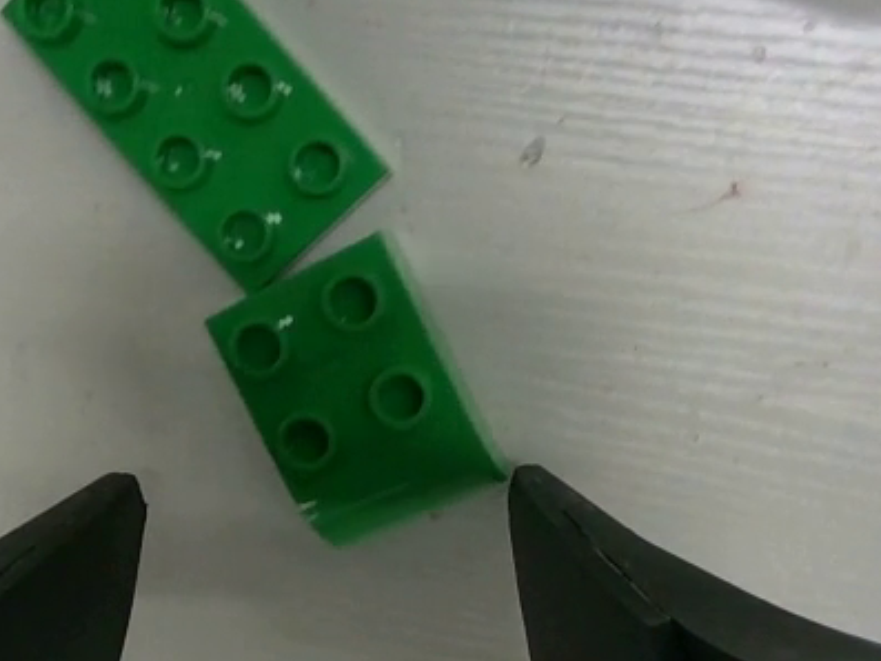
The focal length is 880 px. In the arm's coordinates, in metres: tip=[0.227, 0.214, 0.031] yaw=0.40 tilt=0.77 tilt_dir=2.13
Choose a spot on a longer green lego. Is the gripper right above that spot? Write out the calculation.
Longer green lego: at (191, 98)
Going straight down, the gripper lands at: (324, 487)
Error right in the picture ≈ -0.021 m
Error up in the picture ≈ 0.065 m
Picture right, in the arm's axes = (cos(yaw), sin(yaw)) = (cos(0.40), sin(0.40)) = (0.921, 0.389)
Picture up, in the arm's axes = (-sin(yaw), cos(yaw)) = (-0.389, 0.921)
Move = error right · picture right + error up · picture up = -0.021 · (0.921, 0.389) + 0.065 · (-0.389, 0.921) = (-0.045, 0.052) m
New position = tip + move = (0.227, 0.214) + (-0.045, 0.052) = (0.182, 0.266) m
Distance to move = √((-0.045)² + 0.052²) = 0.069 m
Lined up (within 0.02 m)? 0.069 ≥ 0.02, so no
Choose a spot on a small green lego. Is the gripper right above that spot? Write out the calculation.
Small green lego: at (351, 387)
Going straight down, the gripper lands at: (324, 487)
Error right in the picture ≈ 0.005 m
Error up in the picture ≈ 0.017 m
Picture right, in the arm's axes = (cos(yaw), sin(yaw)) = (cos(0.40), sin(0.40)) = (0.921, 0.389)
Picture up, in the arm's axes = (-sin(yaw), cos(yaw)) = (-0.389, 0.921)
Move = error right · picture right + error up · picture up = 0.005 · (0.921, 0.389) + 0.017 · (-0.389, 0.921) = (-0.002, 0.018) m
New position = tip + move = (0.227, 0.214) + (-0.002, 0.018) = (0.225, 0.232) m
Distance to move = √((-0.002)² + 0.018²) = 0.018 m
Lined up (within 0.02 m)? 0.018 < 0.02, so yes
